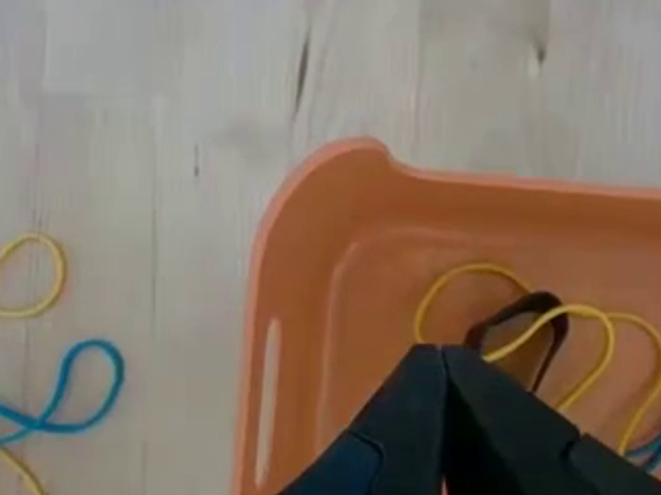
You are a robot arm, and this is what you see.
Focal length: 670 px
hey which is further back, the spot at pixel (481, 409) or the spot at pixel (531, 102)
The spot at pixel (531, 102)
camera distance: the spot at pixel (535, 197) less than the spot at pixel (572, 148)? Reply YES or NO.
YES
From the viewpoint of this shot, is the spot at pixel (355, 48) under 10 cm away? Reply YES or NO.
NO
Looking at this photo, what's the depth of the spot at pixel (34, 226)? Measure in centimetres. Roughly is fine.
Roughly 25 cm
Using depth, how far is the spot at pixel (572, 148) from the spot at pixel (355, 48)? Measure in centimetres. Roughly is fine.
Roughly 9 cm
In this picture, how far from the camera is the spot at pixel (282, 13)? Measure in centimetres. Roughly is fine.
Roughly 25 cm
